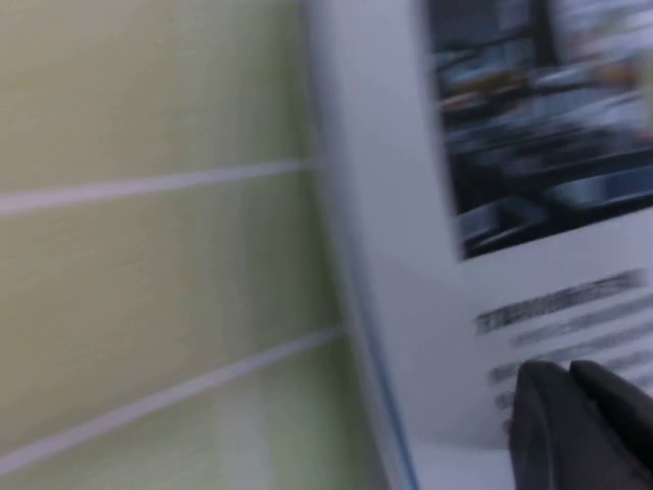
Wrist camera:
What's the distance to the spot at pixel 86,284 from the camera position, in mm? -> 140 mm
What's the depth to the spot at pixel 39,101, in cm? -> 14 cm
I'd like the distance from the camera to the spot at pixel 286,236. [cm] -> 18 cm
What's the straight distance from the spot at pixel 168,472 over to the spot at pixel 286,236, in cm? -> 7 cm
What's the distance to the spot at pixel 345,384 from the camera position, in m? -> 0.18 m
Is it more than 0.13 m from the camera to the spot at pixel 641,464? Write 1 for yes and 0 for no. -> 0
